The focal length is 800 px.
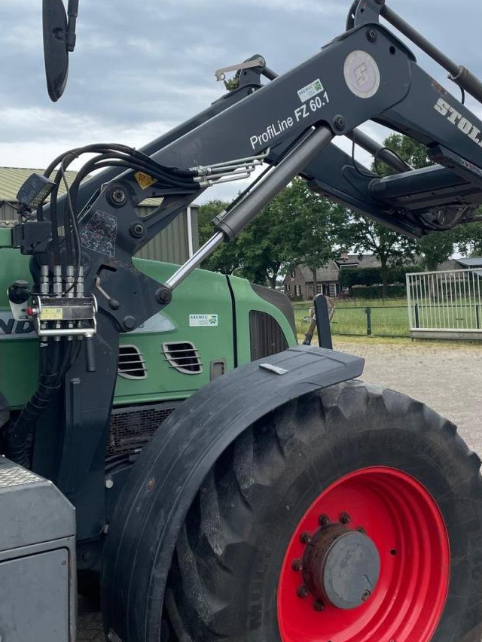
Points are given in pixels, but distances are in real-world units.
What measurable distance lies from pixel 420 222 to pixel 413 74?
1.26m

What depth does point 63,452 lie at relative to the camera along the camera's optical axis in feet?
10.2

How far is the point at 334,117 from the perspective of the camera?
12.1 feet

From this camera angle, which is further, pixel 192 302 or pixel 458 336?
pixel 458 336

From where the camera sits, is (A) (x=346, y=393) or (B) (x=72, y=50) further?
(A) (x=346, y=393)

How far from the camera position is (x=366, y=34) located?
12.4 ft

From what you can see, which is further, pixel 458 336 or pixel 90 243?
pixel 458 336

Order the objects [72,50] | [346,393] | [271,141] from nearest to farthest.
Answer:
[72,50], [346,393], [271,141]

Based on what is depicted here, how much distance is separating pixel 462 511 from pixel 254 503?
3.24 ft

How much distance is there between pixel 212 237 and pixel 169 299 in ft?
1.12

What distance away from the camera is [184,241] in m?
18.1

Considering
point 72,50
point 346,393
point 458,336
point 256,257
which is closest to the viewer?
point 72,50

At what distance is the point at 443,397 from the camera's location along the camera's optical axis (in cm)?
1178

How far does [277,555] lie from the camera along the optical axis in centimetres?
274

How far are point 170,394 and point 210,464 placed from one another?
1117 millimetres

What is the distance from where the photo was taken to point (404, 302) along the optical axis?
25223 millimetres

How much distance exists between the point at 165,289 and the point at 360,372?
0.83m

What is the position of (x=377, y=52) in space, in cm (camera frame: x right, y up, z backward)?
(66, 131, -381)

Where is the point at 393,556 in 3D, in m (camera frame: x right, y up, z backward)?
(0.63, -0.97, -3.35)

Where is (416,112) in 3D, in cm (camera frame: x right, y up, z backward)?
(89, 105, -398)

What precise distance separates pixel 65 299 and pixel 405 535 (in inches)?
66.3

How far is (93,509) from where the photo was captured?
3.28 meters

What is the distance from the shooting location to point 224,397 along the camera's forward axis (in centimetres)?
292
